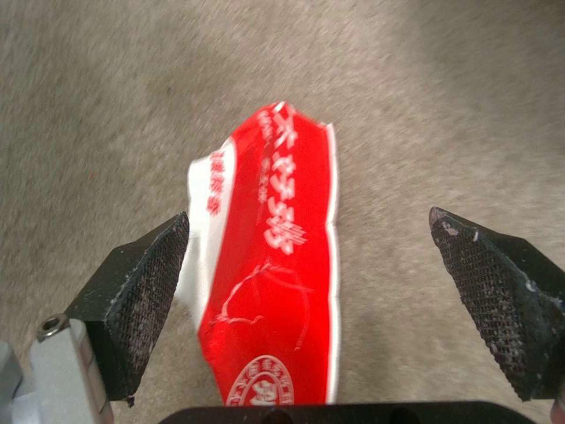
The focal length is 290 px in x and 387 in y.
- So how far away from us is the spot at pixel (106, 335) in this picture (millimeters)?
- 72 mm
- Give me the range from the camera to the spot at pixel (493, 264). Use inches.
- 3.4 in
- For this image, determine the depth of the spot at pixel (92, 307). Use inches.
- 2.9 in
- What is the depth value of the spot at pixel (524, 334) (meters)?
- 0.077 m
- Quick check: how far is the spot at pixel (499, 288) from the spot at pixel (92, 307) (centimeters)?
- 11.5 cm
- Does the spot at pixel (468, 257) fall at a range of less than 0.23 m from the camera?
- yes
